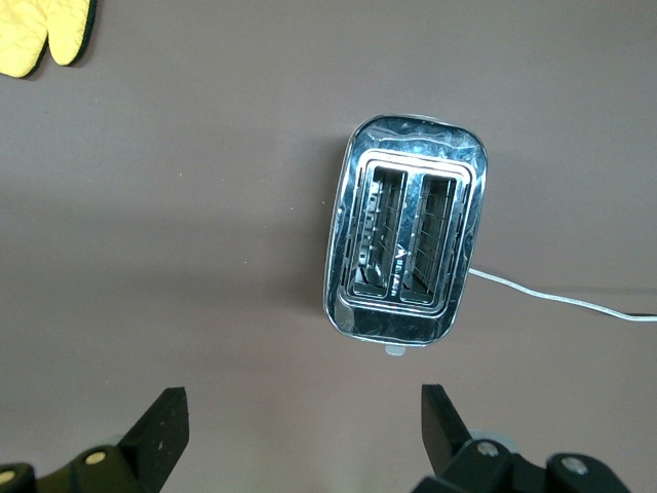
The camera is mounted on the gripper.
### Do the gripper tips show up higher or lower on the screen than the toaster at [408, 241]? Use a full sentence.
In the image, the gripper tips appear lower than the toaster at [408, 241].

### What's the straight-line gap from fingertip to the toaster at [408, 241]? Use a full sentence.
From the end effector fingertips to the toaster at [408, 241] it is 28.7 centimeters.

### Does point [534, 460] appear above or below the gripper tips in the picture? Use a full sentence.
In the picture, point [534, 460] is below the gripper tips.

